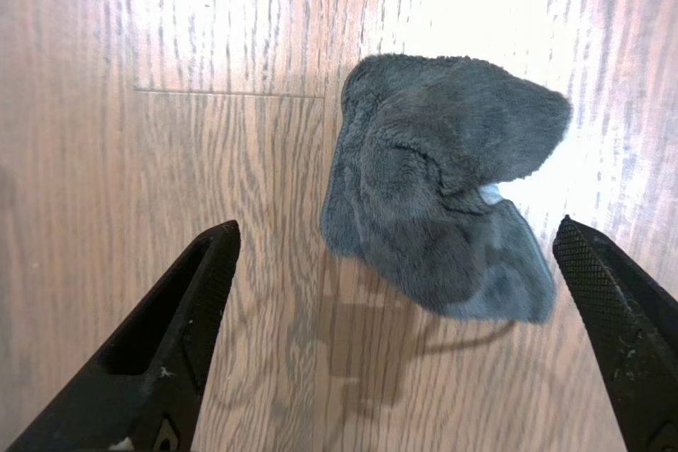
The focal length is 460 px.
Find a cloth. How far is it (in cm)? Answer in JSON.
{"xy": [433, 175], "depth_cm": 22.2}
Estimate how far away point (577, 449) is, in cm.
30.4
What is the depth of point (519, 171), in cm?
24.0
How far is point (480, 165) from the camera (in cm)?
22.5
